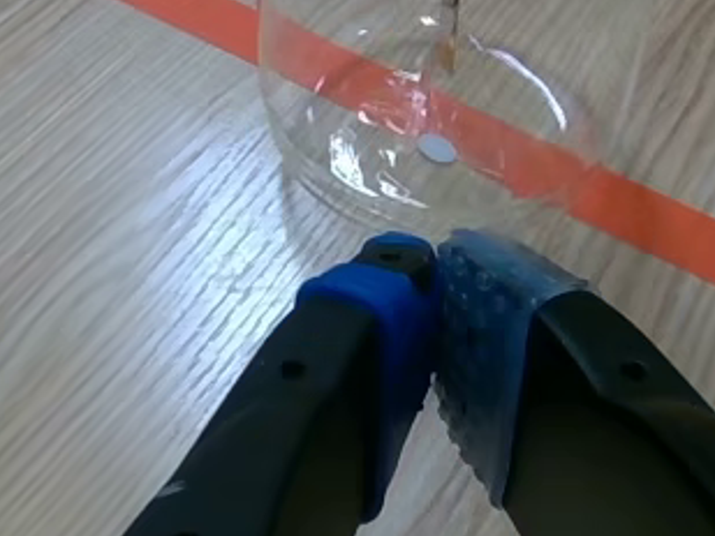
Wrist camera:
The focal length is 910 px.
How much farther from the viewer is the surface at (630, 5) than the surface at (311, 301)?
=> 87 millimeters
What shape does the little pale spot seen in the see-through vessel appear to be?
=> Oval, like a tilted disc
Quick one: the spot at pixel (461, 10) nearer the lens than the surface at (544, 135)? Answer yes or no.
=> Yes
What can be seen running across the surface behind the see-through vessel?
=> An orange-red strip
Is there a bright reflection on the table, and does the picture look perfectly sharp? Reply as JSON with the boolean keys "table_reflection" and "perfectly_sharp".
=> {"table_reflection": true, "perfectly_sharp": false}
